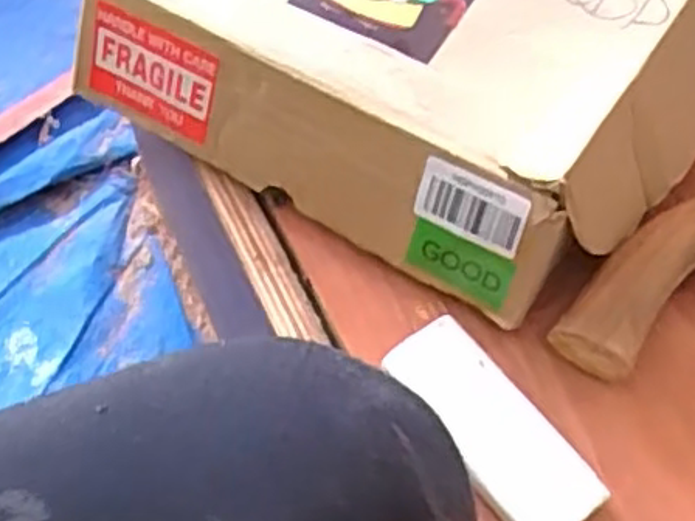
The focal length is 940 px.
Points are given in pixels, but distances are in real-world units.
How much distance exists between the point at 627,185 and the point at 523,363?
0.307ft

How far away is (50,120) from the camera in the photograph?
34.86 inches

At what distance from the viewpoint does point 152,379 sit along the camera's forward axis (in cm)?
31.0

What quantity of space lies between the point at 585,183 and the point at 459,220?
0.056 m

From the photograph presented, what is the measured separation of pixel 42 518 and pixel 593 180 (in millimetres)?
247

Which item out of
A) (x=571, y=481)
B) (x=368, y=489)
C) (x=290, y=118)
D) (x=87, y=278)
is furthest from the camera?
(x=87, y=278)

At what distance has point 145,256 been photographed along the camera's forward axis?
0.847 m

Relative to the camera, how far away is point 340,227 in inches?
17.52

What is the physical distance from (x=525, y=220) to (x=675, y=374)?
0.105m

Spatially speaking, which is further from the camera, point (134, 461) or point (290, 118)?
point (290, 118)

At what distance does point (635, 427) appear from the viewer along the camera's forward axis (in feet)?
1.356

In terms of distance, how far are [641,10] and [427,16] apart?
100 millimetres

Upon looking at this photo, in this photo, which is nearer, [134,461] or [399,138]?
[134,461]

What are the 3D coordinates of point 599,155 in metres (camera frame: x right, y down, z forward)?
(0.108, -0.045, 0.394)

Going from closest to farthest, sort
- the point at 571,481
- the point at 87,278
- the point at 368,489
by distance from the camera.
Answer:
1. the point at 368,489
2. the point at 571,481
3. the point at 87,278

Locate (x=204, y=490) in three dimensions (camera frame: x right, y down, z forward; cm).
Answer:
(-4.0, 6.4, 27.1)

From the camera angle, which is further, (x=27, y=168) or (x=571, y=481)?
(x=27, y=168)

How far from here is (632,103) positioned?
40.2 cm

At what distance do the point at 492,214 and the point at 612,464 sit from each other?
119 millimetres

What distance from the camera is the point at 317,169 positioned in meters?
0.433

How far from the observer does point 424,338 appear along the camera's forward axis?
1.373 feet

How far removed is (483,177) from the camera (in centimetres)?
39.3

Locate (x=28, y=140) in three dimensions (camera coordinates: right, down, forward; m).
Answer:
(-0.298, -0.114, 0.889)
